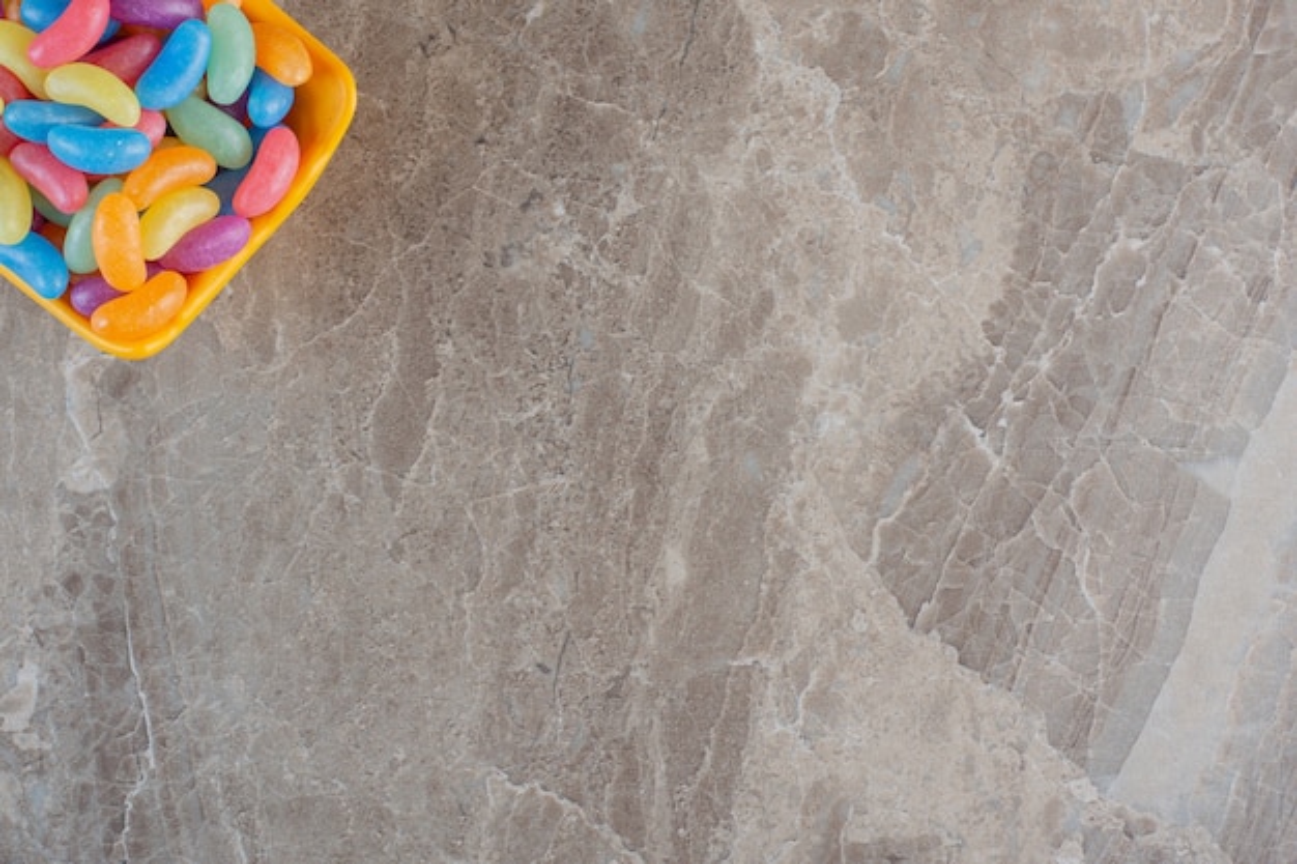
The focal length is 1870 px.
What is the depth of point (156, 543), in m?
0.426
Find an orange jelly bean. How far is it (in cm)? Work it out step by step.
Position in the image: (119, 243)
Edge pixels: (110, 193), (127, 289)
Size in the image = sqrt((127 - 110)^2 + (289 - 193)^2) = 97 px
Physical size ≈ 1.9 cm
Distance = focal length * physical size / size in the image = 1870 * 1.9 / 97 = 36.6 cm
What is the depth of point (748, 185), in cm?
42.2
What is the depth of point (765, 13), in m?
0.419
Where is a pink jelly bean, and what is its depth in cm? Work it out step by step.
Position in the image: (268, 175)
Edge pixels: (245, 216), (291, 129)
Size in the image = sqrt((291 - 245)^2 + (216 - 129)^2) = 98 px
Physical size ≈ 2.0 cm
Distance = focal length * physical size / size in the image = 1870 * 2.0 / 98 = 38.2 cm
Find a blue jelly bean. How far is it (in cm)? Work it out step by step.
Position in the image: (100, 148)
Edge pixels: (48, 144), (150, 152)
Size in the image = sqrt((150 - 48)^2 + (152 - 144)^2) = 102 px
Physical size ≈ 2.0 cm
Distance = focal length * physical size / size in the image = 1870 * 2.0 / 102 = 36.7 cm
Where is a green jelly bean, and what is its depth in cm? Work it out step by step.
Position in the image: (81, 228)
Edge pixels: (71, 270), (110, 177)
Size in the image = sqrt((110 - 71)^2 + (270 - 177)^2) = 101 px
Physical size ≈ 2.1 cm
Distance = focal length * physical size / size in the image = 1870 * 2.1 / 101 = 38.9 cm
